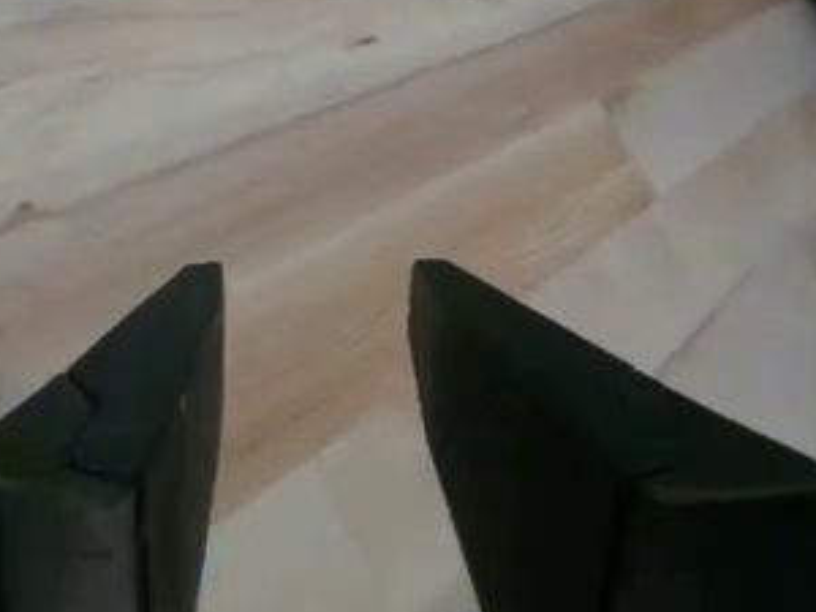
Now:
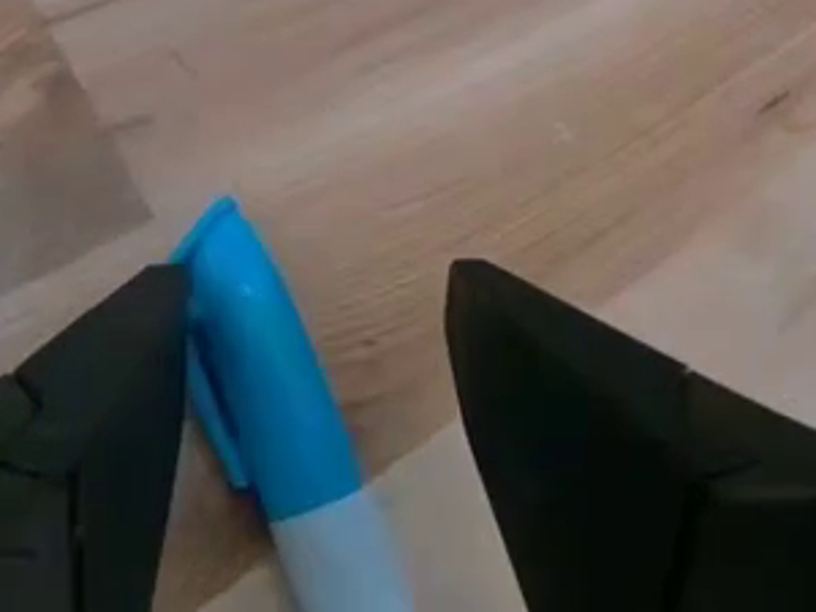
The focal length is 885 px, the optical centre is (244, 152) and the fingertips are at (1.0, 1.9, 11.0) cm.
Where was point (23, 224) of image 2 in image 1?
out of view
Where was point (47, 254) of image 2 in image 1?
out of view
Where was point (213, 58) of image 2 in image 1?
[50, 283]
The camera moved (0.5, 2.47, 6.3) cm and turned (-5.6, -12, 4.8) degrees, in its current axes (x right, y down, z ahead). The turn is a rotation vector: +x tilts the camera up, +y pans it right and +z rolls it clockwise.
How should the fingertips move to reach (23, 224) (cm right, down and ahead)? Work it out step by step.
Match in image 1: out of view, so can't triangulate
Estimated depth ≈ 11.1 cm
Right of the camera = (x - centre x) · depth / focal length = (23 - 244) · 11.1 / 885 = -2.8 cm
Down from the camera = (y - centre y) · depth / focal length = (224 - 152) · 11.1 / 885 = 0.9 cm
From the fingertips = (right, down, depth) - fingertips = (-2.8, 0.9, 11.1) - (1.0, 1.9, 11.0) = (-3.8, -1.0, 0.1) cm
Between the fingers? maybe
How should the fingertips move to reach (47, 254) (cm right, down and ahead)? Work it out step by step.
Match in image 1: out of view, so can't triangulate
Estimated depth ≈ 11.0 cm
Right of the camera = (x - centre x) · depth / focal length = (47 - 244) · 11.0 / 885 = -2.4 cm
Down from the camera = (y - centre y) · depth / focal length = (254 - 152) · 11.0 / 885 = 1.3 cm
From the fingertips = (right, down, depth) - fingertips = (-2.4, 1.3, 11.0) - (1.0, 1.9, 11.0) = (-3.4, -0.6, 0.0) cm
Between the fingers? maybe
